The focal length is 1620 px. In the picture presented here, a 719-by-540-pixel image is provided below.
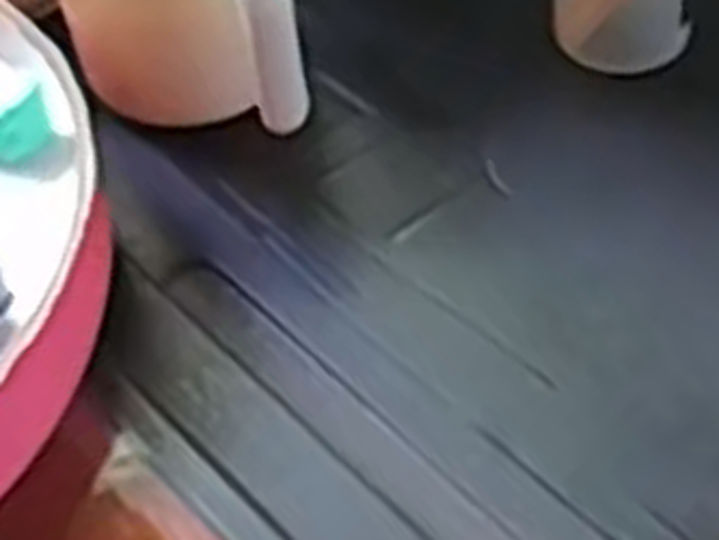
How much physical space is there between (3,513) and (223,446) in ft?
0.187

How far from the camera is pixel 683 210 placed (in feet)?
1.637

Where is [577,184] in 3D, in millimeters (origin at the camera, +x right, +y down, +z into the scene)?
(69, -27, 505)

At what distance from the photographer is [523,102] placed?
53.3cm

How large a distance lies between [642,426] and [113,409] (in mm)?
140

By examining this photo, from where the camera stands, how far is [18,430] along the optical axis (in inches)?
15.87

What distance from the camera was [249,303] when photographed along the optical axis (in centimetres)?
47.9

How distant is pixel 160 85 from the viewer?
1.660ft

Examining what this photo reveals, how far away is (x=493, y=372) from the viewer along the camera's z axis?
45.0 cm

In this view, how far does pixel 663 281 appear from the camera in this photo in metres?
0.475

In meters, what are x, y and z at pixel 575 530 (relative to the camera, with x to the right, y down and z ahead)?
(0.055, 0.066, 0.412)

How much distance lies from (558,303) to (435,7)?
0.149 meters

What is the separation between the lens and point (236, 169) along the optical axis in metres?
0.520

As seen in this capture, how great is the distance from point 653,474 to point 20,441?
15.9 cm

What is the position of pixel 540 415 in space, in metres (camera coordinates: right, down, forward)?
(0.049, 0.039, 0.438)

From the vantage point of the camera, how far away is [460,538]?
1.351 ft

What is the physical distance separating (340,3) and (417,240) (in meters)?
0.118

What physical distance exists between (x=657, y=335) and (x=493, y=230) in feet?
0.206
